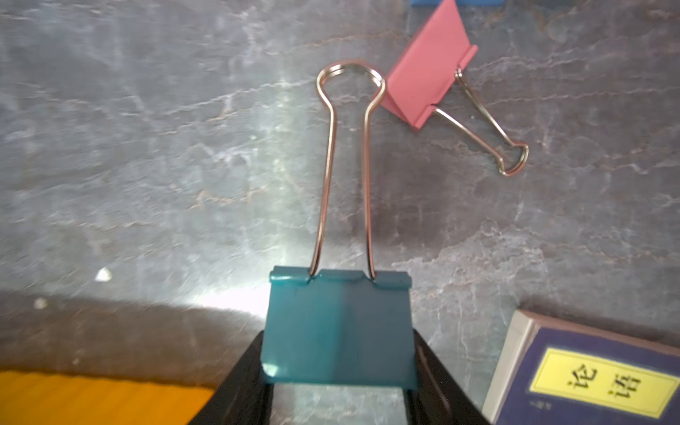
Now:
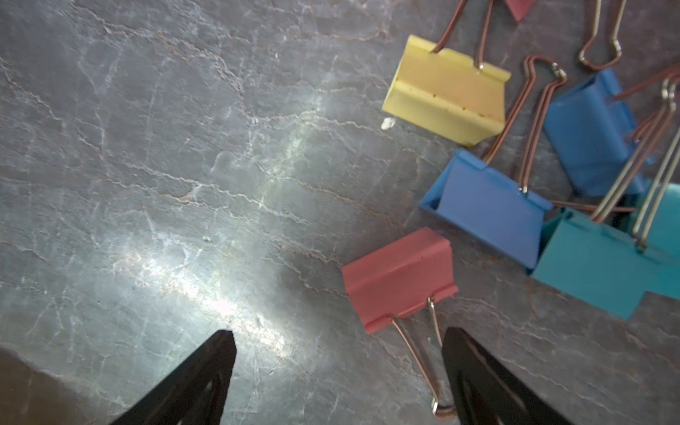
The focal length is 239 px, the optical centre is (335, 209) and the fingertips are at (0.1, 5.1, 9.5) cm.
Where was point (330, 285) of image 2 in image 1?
[371, 118]
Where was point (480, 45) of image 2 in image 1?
out of view
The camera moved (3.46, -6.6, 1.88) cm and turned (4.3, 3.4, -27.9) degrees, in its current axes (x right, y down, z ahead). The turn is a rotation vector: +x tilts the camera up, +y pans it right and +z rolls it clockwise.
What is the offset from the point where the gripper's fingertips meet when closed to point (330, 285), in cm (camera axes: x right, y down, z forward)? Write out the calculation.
Same point in image 1: (371, 118)
Lens distortion: small, but non-square pixels can throw off triangulation
Depth ≈ 13.1 cm
Right of the camera ≈ -0.3 cm
Down from the camera ≈ 3.9 cm
Offset = (right, down, depth) - fingertips = (-0.3, 3.9, 13.1) - (0.1, 5.1, 9.5) = (-0.4, -1.2, 3.6) cm
Between the fingers? no
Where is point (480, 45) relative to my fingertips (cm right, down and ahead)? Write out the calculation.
Same point in image 1: out of view, so can't triangulate
Depth ≈ 12.2 cm
Right of the camera ≈ 7.4 cm
Down from the camera ≈ -7.8 cm
Offset = (right, down, depth) - fingertips = (7.4, -7.8, 12.2) - (0.1, 5.1, 9.5) = (7.3, -12.9, 2.7) cm
Between the fingers? no
